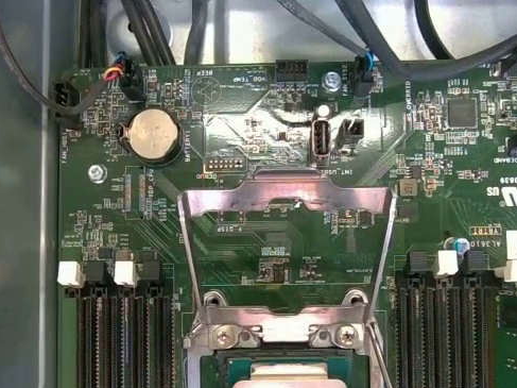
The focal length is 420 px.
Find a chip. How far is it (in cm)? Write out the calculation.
Pixel: (461, 107)
Endpoints: (462, 98), (462, 128)
Size in pixels = 128 - 98 = 30 px
True size ≈ 1.2 cm
Distance = focal length · true size / size in pixels = 420 · 1.2 / 30 = 16.8 cm
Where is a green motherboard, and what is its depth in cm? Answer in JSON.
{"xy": [492, 156], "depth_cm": 16.6}
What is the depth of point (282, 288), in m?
0.165
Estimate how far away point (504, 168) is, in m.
0.165
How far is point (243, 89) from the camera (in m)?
0.169
